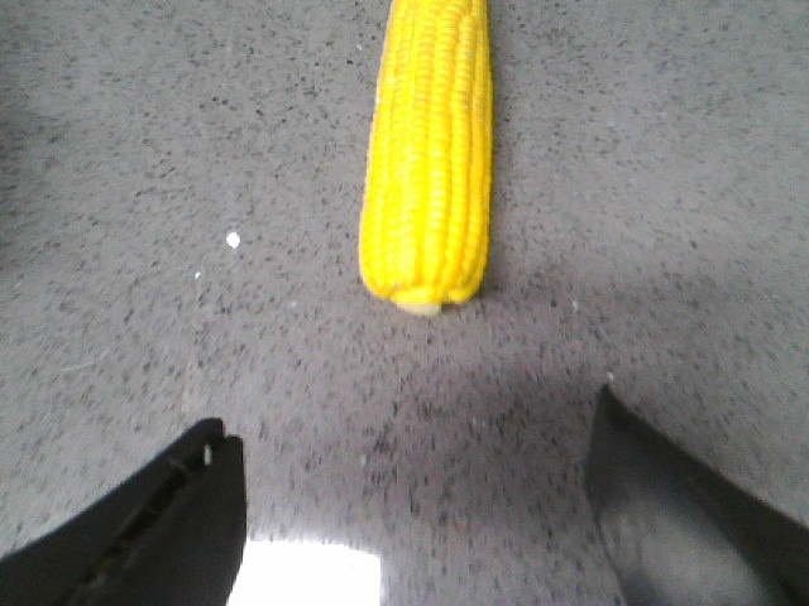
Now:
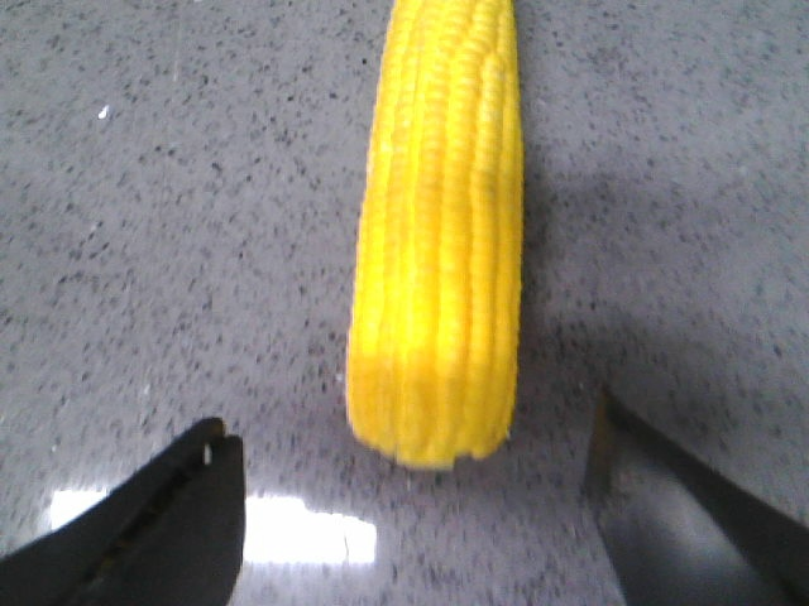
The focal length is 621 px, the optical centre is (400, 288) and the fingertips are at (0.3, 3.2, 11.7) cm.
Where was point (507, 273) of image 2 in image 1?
[479, 164]
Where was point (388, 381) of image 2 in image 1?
[392, 234]
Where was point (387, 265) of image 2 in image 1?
[390, 157]
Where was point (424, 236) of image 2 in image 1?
[417, 133]
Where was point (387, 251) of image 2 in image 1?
[391, 147]
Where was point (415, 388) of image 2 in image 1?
[411, 236]
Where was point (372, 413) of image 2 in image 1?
[379, 260]
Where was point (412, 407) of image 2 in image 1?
[409, 249]
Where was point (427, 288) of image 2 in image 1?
[420, 169]
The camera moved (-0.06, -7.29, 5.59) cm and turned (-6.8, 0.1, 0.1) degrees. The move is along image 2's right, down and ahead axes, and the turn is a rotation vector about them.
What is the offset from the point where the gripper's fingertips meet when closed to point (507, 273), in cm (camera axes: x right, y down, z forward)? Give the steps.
Same point in image 1: (479, 164)
Lens distortion: small
Without the rotation = (479, 164) rotated by (6.8, -0.1, -0.1) degrees = (480, 85)
Parallax in y = 85 - 273 = -188 px
Pixels from centre = 85 - 288 = -203 px
Depth = (focal length * move down - pixels from centre * move ahead) / parallax = (621 * (-7.29) - (-203) * 5.59) / (-188) = (-4527.09 - (-1134.77)) / (-188) = -3392.32 / (-188) = 18.0 cm
Right of the camera = (x - centre x) * depth / focal length = (507 - 400) * 18.0 / 621 = 3.1 cm
Down from the camera = (y - centre y) * depth / focal length = (273 - 288) * 18.0 / 621 = -0.4 cm
Offset = (right, down, depth) - fingertips = (3.1, -0.4, 18.0) - (0.3, 3.2, 11.7) = (2.8, -3.6, 6.3) cm
Between the fingers? no
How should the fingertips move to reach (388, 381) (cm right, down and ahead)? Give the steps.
Same point in image 1: (392, 234)
Lens distortion: small
Without the rotation = (392, 234) rotated by (6.8, -0.1, -0.1) degrees = (391, 159)
Parallax in y = 159 - 381 = -222 px
Pixels from centre = 159 - 288 = -129 px
Depth = (focal length * move down - pixels from centre * move ahead) / parallax = (621 * (-7.29) - (-129) * 5.59) / (-222) = (-4527.09 - (-721.11)) / (-222) = -3805.98 / (-222) = 17.1 cm
Right of the camera = (x - centre x) * depth / focal length = (388 - 400) * 17.1 / 621 = -0.3 cm
Down from the camera = (y - centre y) * depth / focal length = (381 - 288) * 17.1 / 621 = 2.6 cm
Offset = (right, down, depth) - fingertips = (-0.3, 2.6, 17.1) - (0.3, 3.2, 11.7) = (-0.6, -0.6, 5.4) cm
Between the fingers? no
